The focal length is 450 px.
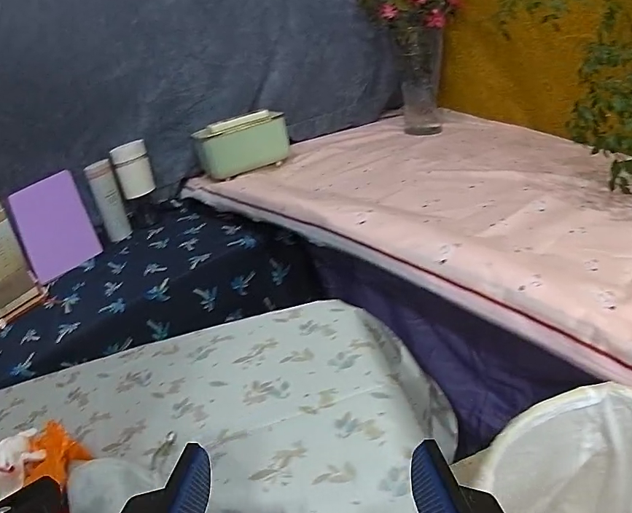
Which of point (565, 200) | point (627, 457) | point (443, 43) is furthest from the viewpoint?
point (443, 43)

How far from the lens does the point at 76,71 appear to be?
84.9 centimetres

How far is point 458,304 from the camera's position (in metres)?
0.47

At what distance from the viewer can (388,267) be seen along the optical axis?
21.90 inches

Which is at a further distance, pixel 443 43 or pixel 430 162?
pixel 443 43

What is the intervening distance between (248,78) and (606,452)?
41.78 inches

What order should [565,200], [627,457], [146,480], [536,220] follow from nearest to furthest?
[146,480], [627,457], [536,220], [565,200]

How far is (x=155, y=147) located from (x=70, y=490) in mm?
906

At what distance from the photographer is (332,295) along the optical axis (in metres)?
0.96

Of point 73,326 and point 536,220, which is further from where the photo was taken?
point 73,326

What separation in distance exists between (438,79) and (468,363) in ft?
2.60

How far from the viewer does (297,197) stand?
756 millimetres

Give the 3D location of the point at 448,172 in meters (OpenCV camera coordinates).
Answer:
(0.245, -0.163, 0.813)

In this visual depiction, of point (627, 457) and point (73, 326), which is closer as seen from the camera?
point (627, 457)

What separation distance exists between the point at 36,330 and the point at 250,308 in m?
0.41

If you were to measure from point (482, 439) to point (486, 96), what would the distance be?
2.862ft

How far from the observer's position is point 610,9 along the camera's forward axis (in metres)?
0.54

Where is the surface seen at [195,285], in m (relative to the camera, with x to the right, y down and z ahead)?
(-0.212, 0.047, 0.781)

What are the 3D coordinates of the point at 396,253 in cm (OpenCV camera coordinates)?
(9.8, -0.4, 54.8)

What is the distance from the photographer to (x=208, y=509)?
0.30m

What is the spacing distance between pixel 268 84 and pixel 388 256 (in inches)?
28.84

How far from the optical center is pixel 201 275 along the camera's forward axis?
78.6cm

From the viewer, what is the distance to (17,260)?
2.815 feet
